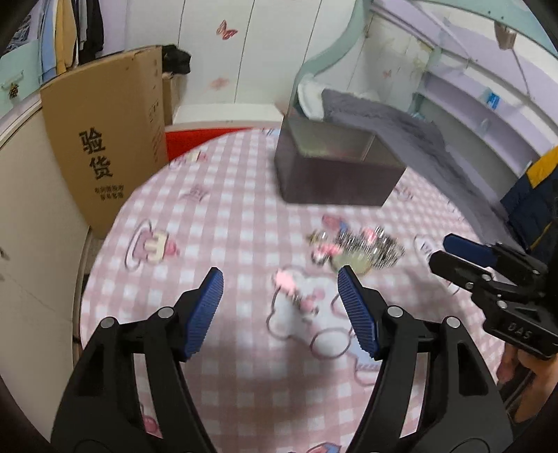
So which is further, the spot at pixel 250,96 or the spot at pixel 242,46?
The spot at pixel 250,96.

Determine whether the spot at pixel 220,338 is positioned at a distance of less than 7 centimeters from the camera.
Nope.

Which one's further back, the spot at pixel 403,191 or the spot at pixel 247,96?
The spot at pixel 247,96.

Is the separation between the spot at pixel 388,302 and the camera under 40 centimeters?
Yep.

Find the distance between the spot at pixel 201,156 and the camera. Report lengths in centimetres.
26.8 centimeters.

